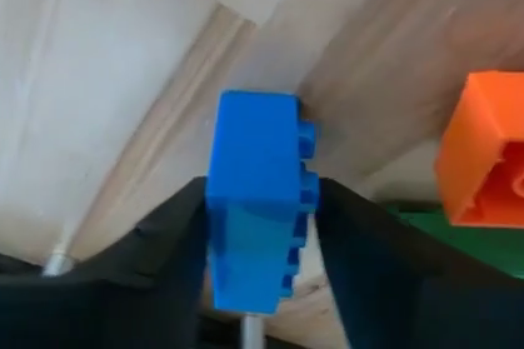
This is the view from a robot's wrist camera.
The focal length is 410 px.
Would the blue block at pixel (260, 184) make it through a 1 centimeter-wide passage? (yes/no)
No.

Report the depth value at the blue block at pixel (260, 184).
Roughly 9 centimeters.

